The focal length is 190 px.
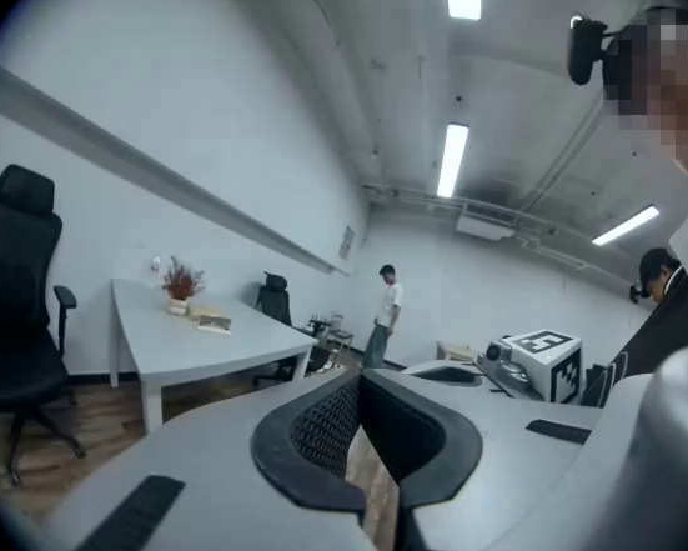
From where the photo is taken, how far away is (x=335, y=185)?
8.014 ft

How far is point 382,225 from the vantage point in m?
3.685

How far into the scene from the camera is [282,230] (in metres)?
1.829

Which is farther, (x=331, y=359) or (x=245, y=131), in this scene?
(x=331, y=359)

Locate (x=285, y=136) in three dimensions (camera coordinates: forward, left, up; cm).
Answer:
(148.9, 55.5, 128.0)

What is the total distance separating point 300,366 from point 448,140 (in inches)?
91.57

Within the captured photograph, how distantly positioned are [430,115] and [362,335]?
138.04 inches

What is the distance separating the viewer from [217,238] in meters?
1.385

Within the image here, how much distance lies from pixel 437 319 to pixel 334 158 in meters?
3.018

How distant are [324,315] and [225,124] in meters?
2.975

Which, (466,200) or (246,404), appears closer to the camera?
(246,404)

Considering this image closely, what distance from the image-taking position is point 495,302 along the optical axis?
8.930ft

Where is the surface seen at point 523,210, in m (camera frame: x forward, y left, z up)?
(2.197, -2.855, 1.058)

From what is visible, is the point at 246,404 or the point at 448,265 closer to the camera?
the point at 246,404

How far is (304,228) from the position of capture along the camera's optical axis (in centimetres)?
211.4

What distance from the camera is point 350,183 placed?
9.060 ft

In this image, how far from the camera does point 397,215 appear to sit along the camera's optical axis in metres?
3.609
